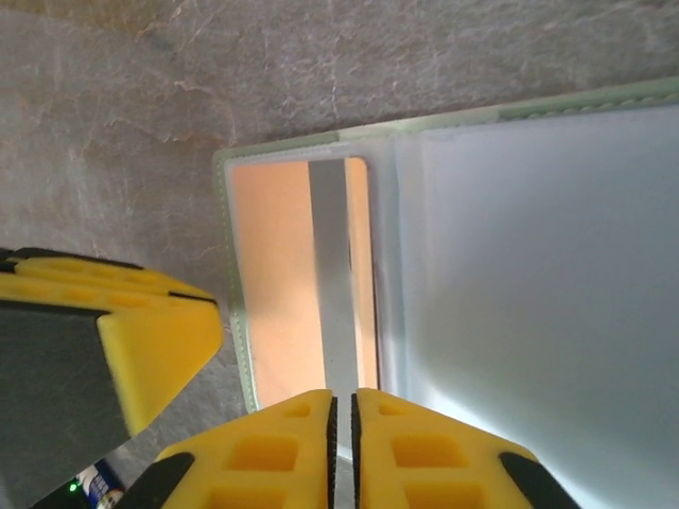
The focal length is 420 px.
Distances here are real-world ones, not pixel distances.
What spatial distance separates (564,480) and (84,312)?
0.124 m

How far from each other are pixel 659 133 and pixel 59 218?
0.320 m

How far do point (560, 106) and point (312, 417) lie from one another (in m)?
0.076

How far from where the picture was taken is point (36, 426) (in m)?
0.103

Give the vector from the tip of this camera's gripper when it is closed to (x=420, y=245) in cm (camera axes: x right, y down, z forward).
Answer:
(1.9, -3.7, 1.3)

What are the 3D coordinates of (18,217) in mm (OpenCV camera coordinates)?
(-269, -27, 339)

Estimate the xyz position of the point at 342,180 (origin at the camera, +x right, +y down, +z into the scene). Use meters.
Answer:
(0.000, -0.020, 0.116)

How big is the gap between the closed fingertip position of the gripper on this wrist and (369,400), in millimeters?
13

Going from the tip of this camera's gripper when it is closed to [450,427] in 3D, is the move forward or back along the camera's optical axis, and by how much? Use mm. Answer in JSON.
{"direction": "back", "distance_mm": 22}

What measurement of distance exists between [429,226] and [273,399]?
0.100 m

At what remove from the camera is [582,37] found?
0.076 metres

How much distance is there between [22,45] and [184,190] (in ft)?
0.605

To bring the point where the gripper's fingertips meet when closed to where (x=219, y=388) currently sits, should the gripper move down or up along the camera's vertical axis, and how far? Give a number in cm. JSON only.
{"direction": "down", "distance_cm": 2.8}

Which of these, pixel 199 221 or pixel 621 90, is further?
pixel 199 221

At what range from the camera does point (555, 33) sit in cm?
7.9

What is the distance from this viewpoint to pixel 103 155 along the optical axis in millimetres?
214

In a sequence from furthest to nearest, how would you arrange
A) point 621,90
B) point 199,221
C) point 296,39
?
point 199,221 > point 296,39 > point 621,90

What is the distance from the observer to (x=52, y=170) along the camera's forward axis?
266 mm

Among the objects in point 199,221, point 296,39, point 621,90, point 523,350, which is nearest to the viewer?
point 621,90

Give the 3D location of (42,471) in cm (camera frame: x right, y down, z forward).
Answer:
(-7.8, 5.7, 10.6)

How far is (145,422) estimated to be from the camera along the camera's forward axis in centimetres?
11.3

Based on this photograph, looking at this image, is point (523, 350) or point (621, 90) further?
point (523, 350)

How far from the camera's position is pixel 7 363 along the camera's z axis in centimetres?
9.8

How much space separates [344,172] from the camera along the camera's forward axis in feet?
0.374

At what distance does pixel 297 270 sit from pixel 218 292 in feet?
0.170

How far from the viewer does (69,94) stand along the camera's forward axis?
0.225 meters

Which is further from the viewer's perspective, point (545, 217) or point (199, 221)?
point (199, 221)
